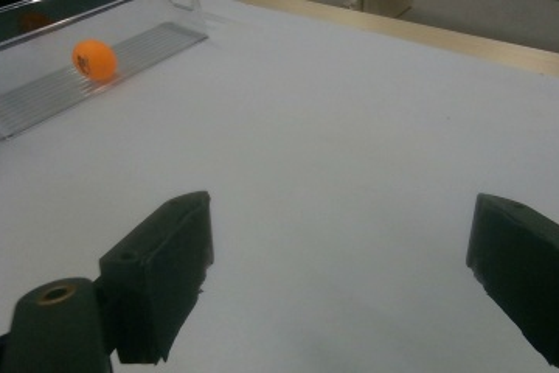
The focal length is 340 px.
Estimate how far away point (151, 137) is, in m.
0.300
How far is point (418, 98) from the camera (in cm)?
31.4
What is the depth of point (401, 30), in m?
0.450
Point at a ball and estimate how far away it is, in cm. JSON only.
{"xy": [95, 59], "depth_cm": 33.9}
